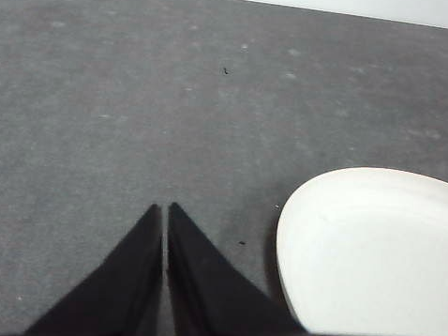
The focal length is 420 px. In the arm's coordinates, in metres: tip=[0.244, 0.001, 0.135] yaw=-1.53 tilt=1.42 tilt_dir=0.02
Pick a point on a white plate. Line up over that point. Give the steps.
White plate: pixel (367, 236)
Spot straight below the gripper: below the picture
Error right in the picture ≈ 0.152 m
Error up in the picture ≈ 0.125 m
Picture right, in the arm's axes = (cos(yaw), sin(yaw)) = (cos(-1.53), sin(-1.53)) = (0.041, -0.999)
Picture up, in the arm's axes = (-sin(yaw), cos(yaw)) = (0.999, 0.041)
Move = error right × picture right + error up × picture up = 0.152 × (0.041, -0.999) + 0.125 × (0.999, 0.041) = (0.131, -0.147) m
Goal = tip + move = (0.244, 0.001) + (0.131, -0.147) = (0.375, -0.146) m
Distance to move = √(0.131² + (-0.147)²) = 0.197 m
Lined up already (within 0.02 m)? 0.197 ≥ 0.02, so no
